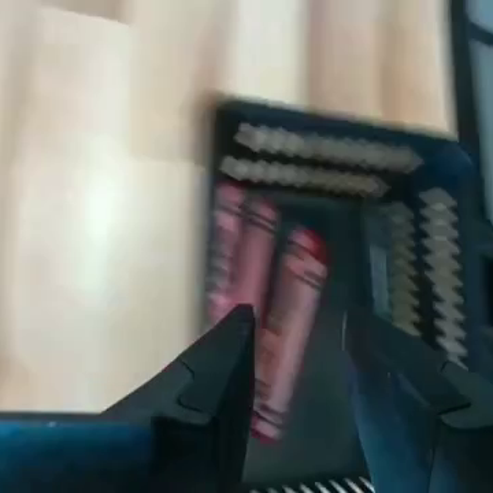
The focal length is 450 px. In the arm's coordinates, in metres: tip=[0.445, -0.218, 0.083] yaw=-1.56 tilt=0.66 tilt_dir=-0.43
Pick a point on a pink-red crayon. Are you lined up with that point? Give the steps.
Pink-red crayon: at (285, 329)
Going straight down, the gripper lands at: (222, 341)
Error right in the picture: about 0.025 m
Error up in the picture: about 0.005 m
Picture right, in the arm's axes = (cos(yaw), sin(yaw)) = (cos(-1.56), sin(-1.56)) = (0.011, -1.000)
Picture up, in the arm's axes = (-sin(yaw), cos(yaw)) = (1.000, 0.011)
Move = error right * picture right + error up * picture up = 0.025 * (0.011, -1.000) + 0.005 * (1.000, 0.011) = (0.005, -0.025) m
Goal = tip + move = (0.445, -0.218) + (0.005, -0.025) = (0.450, -0.243) m
Distance to move = sqrt(0.005^2 + (-0.025)^2) = 0.025 m
Lined up (within 0.02 m)? 0.025 >= 0.02, so no
